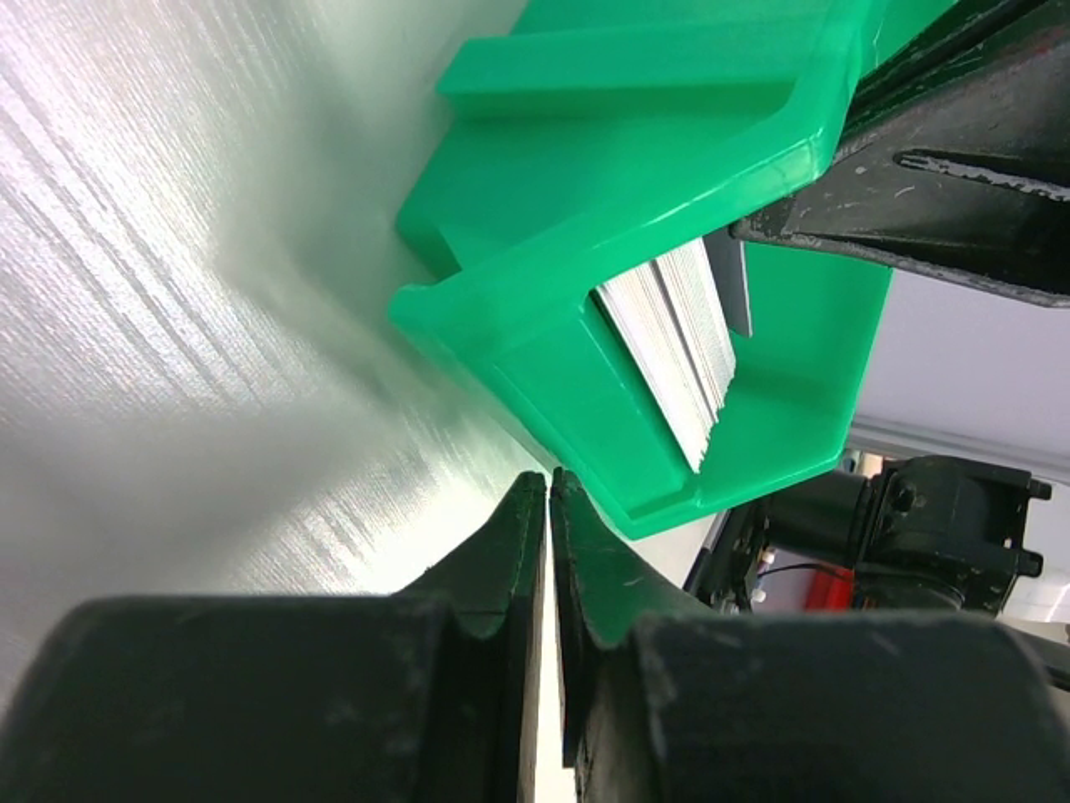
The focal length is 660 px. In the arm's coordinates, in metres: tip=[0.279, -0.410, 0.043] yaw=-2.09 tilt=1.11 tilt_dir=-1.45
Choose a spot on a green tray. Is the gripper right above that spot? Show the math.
Green tray: pixel (626, 126)
Where the gripper would land: (456, 462)
Error right in the image ≈ -0.007 m, ignoring height (the point only appears right of the landing spot because of the viewpoint)
Error up in the image ≈ 0.074 m
Image right, in the arm's axes = (cos(yaw), sin(yaw)) = (cos(-2.09), sin(-2.09)) = (-0.496, -0.868)
Image up, in the arm's axes = (-sin(yaw), cos(yaw)) = (0.868, -0.496)
Move = error right × image right + error up × image up = -0.007 × (-0.496, -0.868) + 0.074 × (0.868, -0.496) = (0.068, -0.031) m
New position = tip + move = (0.279, -0.410) + (0.068, -0.031) = (0.347, -0.441) m
Length of the move = √(0.068² + (-0.031)²) = 0.075 m
Lined up (within 0.02 m)? 0.075 ≥ 0.02, so no
